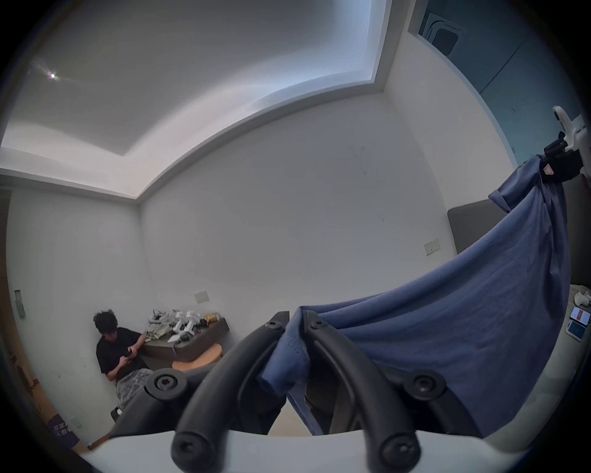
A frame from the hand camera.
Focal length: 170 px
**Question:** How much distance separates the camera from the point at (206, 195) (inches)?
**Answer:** 60.7 in

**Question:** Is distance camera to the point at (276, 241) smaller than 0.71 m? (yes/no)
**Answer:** no

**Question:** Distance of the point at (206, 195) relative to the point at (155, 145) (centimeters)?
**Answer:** 101.5 cm

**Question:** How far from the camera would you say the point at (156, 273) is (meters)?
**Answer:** 1.662 m

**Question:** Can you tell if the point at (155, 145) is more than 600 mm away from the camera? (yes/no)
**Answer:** yes

